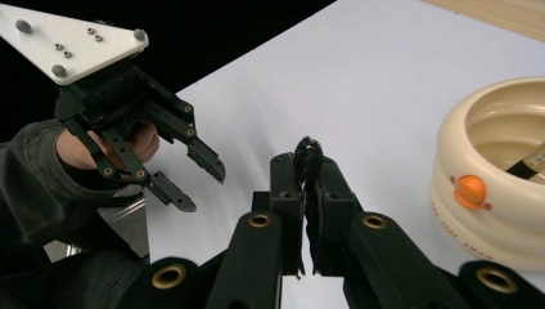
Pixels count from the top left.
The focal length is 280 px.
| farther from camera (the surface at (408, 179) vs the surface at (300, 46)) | The surface at (300, 46). |
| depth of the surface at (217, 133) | 410 mm. |
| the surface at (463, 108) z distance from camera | 177 mm. |
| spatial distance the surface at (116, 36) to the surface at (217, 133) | 221 mm. |
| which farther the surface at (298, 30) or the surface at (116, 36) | The surface at (298, 30). |
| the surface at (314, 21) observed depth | 505 mm. |
